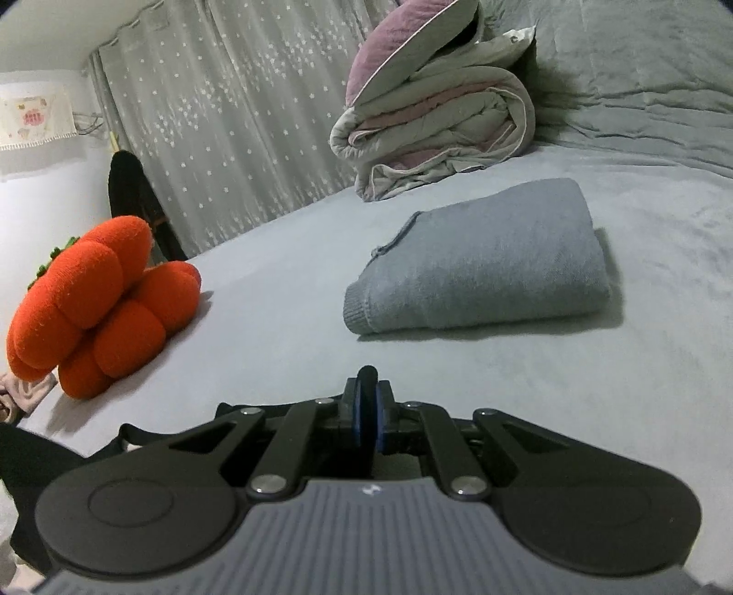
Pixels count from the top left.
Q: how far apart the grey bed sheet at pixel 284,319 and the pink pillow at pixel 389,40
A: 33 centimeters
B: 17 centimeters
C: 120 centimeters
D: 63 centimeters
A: D: 63 centimeters
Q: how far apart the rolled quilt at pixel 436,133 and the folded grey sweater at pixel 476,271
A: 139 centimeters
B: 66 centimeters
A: B: 66 centimeters
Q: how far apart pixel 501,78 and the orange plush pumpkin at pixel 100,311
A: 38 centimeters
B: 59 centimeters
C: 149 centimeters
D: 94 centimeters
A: D: 94 centimeters
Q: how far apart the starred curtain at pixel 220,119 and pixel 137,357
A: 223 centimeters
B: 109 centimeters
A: A: 223 centimeters
